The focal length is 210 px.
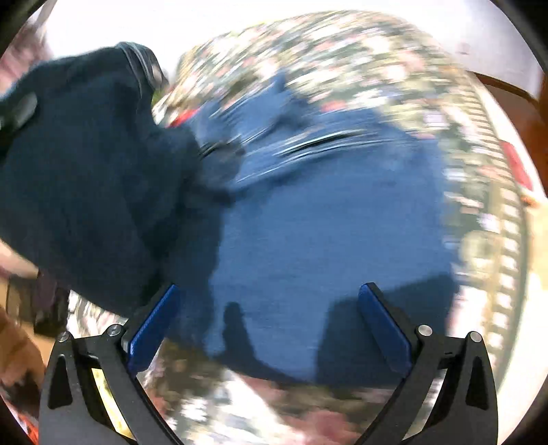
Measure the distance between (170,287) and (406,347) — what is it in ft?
0.360

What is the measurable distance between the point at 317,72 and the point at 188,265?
0.837ft

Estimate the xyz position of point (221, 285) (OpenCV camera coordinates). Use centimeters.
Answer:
(-3.3, 4.1, 14.3)

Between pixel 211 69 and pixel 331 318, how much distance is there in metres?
0.542

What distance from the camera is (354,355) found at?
9.2cm

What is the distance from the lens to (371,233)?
4.82 inches

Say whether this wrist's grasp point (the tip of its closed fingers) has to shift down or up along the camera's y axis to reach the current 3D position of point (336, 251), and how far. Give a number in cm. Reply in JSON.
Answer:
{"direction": "up", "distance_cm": 2.1}

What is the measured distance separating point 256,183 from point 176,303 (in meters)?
0.107

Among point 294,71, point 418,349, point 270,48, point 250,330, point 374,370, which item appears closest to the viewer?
point 418,349

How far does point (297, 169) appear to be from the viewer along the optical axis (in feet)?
0.510

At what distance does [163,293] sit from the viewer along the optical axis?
3.62 inches

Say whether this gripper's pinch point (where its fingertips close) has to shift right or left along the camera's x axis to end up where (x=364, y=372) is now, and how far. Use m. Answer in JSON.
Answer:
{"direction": "right", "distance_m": 0.051}

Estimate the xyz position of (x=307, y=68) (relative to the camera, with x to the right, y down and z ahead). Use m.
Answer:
(0.051, -0.201, 0.208)

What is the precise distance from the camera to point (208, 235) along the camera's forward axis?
6.47 inches

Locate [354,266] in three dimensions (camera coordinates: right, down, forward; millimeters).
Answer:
(52, 23, 118)

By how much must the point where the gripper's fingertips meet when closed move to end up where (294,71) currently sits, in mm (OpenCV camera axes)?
(34, -238, 86)

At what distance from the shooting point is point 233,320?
12.9 cm

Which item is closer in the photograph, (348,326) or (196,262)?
(348,326)

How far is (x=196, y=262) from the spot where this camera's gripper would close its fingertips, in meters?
0.064

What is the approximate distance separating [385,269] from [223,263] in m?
0.111

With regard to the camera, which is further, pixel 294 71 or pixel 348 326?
pixel 294 71

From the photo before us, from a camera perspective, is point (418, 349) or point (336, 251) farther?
point (336, 251)

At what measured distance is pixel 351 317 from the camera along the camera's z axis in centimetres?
10.4

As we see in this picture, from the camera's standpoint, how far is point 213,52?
0.386 metres

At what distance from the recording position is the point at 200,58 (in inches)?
15.51

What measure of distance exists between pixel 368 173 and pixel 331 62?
18.0 cm

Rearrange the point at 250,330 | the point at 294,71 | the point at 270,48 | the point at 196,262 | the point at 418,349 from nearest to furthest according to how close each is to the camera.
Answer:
the point at 418,349 → the point at 250,330 → the point at 196,262 → the point at 294,71 → the point at 270,48
